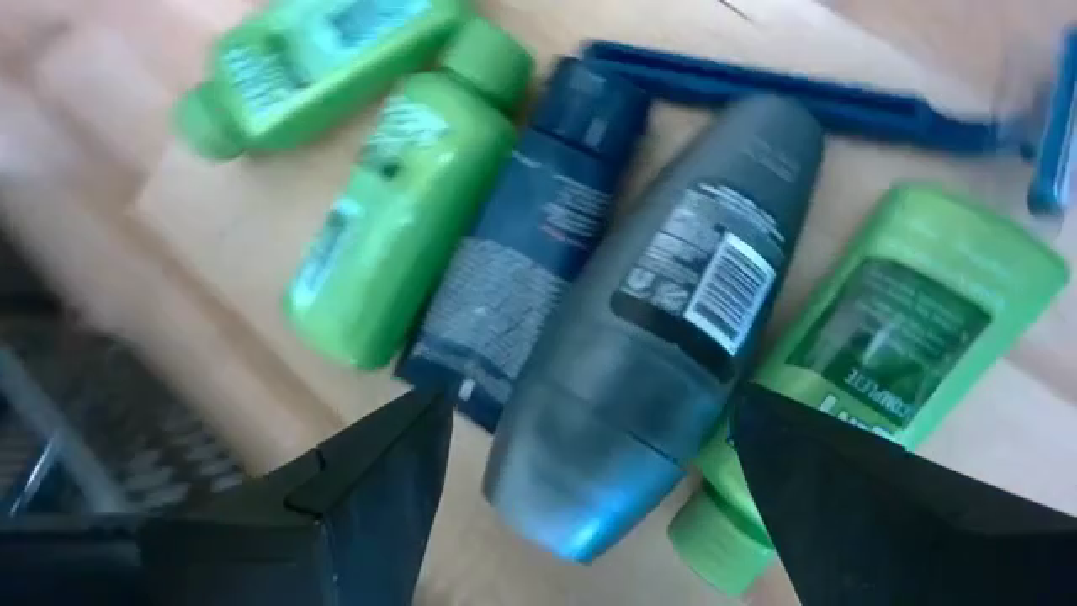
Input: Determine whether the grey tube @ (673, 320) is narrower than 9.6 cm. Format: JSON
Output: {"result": true}
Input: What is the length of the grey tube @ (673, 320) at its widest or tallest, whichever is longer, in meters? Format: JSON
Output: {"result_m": 0.113}
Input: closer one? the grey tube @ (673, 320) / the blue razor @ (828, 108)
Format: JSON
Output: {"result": "grey tube"}
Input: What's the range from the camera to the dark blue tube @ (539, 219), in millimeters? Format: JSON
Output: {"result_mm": 139}
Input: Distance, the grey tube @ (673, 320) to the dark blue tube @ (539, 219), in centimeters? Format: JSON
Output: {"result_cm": 4.6}
